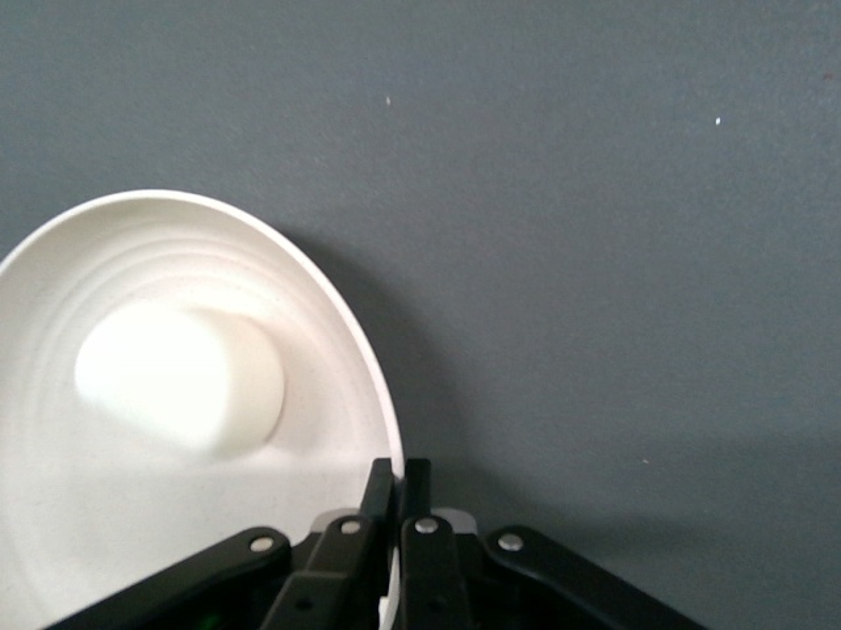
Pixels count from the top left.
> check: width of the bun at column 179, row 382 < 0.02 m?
no
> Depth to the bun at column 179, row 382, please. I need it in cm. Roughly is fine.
Its depth is about 17 cm.
